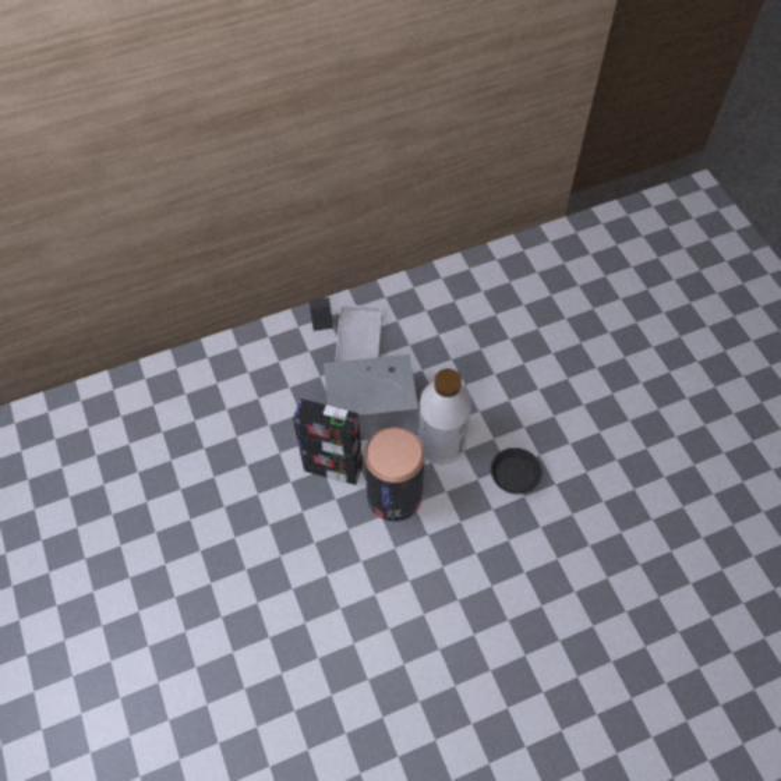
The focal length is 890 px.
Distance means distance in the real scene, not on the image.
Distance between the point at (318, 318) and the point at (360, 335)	0.06 m
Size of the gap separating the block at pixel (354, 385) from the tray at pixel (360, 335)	0.02 m
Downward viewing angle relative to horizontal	60°
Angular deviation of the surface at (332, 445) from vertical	0°
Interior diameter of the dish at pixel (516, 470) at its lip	0.06 m
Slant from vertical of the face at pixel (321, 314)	1°
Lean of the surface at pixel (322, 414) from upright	90°
